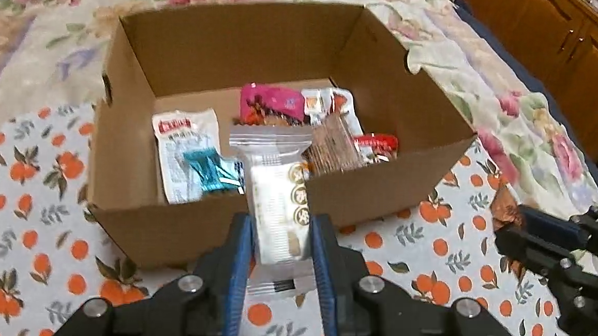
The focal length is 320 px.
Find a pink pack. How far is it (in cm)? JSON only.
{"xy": [265, 105], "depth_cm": 36.4}
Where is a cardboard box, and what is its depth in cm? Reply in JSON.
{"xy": [190, 59], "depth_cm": 37.1}
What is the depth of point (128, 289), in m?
0.24
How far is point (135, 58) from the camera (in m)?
0.34
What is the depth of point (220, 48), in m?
0.37
